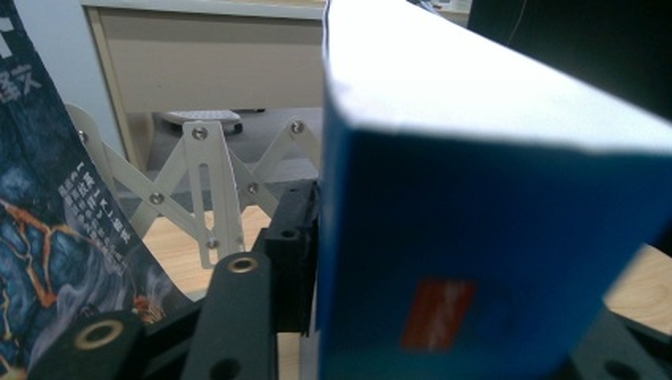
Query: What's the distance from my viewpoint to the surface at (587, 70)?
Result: 1111 millimetres
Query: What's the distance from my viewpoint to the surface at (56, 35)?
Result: 1066 millimetres
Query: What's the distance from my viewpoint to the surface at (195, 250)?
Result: 339 millimetres
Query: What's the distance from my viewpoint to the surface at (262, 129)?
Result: 2016 millimetres
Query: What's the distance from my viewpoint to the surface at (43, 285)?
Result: 142 millimetres
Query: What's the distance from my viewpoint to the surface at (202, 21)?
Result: 1184 millimetres
